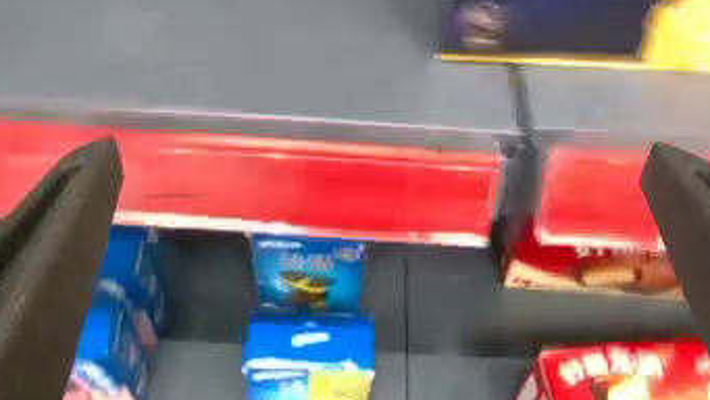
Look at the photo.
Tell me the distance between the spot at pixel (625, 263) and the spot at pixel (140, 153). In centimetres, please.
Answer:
~51.9cm
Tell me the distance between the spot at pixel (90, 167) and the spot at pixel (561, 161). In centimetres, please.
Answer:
~19.1cm
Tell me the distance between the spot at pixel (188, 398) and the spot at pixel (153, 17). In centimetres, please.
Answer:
~40.7cm
